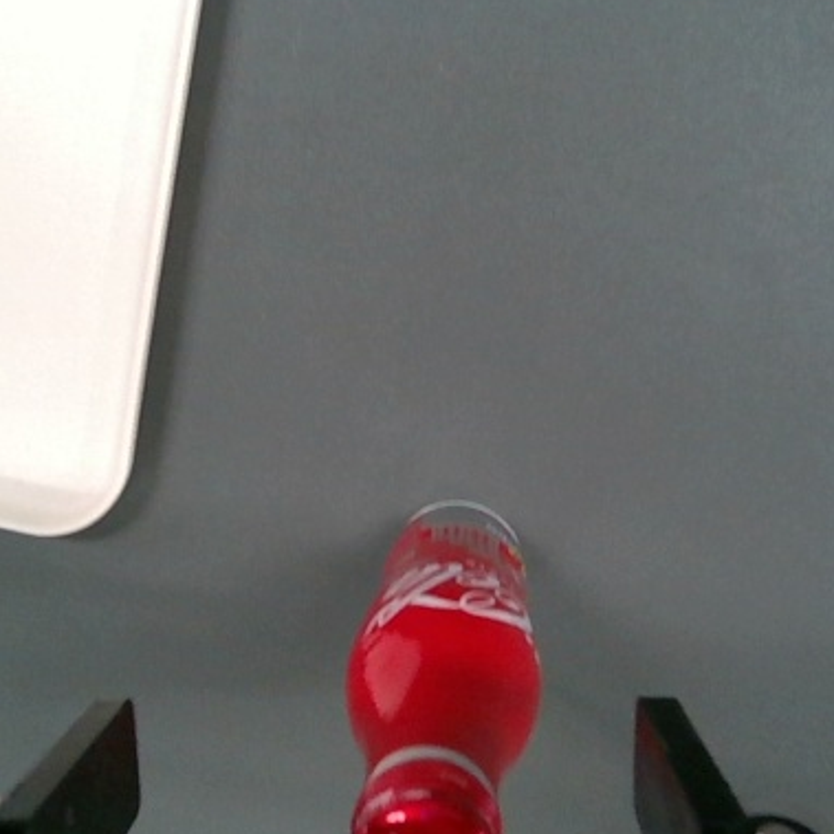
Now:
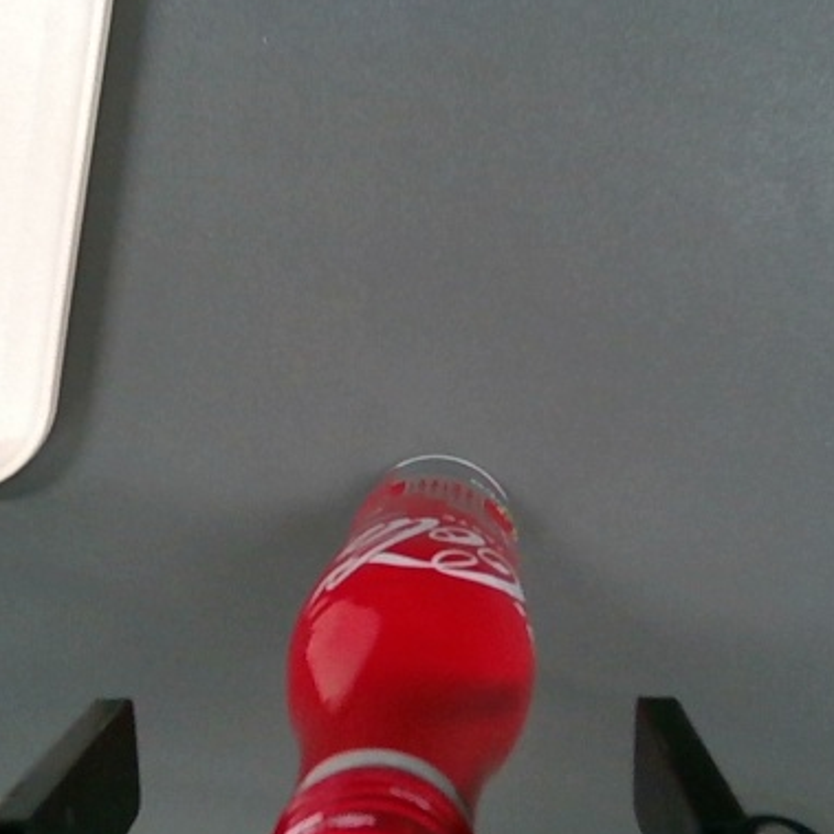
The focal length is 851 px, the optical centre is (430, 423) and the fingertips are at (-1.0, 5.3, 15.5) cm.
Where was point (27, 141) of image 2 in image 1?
[110, 238]
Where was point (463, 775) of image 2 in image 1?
[490, 768]
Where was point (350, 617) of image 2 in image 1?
[399, 647]
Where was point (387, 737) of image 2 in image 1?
[433, 738]
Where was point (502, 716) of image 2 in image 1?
[517, 725]
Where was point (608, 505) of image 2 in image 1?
[604, 542]
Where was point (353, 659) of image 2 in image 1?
[402, 680]
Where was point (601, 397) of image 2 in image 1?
[598, 450]
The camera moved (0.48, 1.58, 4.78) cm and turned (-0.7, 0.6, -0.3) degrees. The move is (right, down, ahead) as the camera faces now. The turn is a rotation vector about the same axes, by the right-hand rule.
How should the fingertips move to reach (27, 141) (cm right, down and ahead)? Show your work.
In image 1: (110, 238)
Lens distortion: small
With the camera's turn undone = (110, 238) rotated by (0.7, -0.6, 0.3) degrees = (100, 225)
Shift in y = 225 - 141 = 84 px
Pixels from centre = 225 - 423 = -198 px
Depth = (focal length · move down - pixels from centre · move ahead) / shift = (851 · 1.58 - (-198) · 4.78) / 84 = (1344.58 - (-946.44)) / 84 = 2291.02 / 84 = 27.3 cm
Right of the camera ≈ -13.1 cm
Down from the camera ≈ -9.1 cm
From the fingertips = (right, down, depth) - fingertips = (-13.1, -9.1, 27.3) - (-1.0, 5.3, 15.5) = (-12.1, -14.4, 11.8) cm
Would the fingertips close on that exact spot? no
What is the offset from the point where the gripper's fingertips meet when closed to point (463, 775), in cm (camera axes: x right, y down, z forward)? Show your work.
In image 1: (490, 768)
Lens distortion: small, but the parallax is too slight for a reliable depth
Depth ≈ 13.6 cm
Right of the camera = (x - centre x) · depth / focal length = (463 - 430) · 13.6 / 851 = 0.5 cm
Down from the camera = (y - centre y) · depth / focal length = (775 - 423) · 13.6 / 851 = 5.6 cm
From the fingertips = (right, down, depth) - fingertips = (0.5, 5.6, 13.6) - (-1.0, 5.3, 15.5) = (1.5, 0.3, -1.9) cm
Would the fingertips close on that exact spot? yes
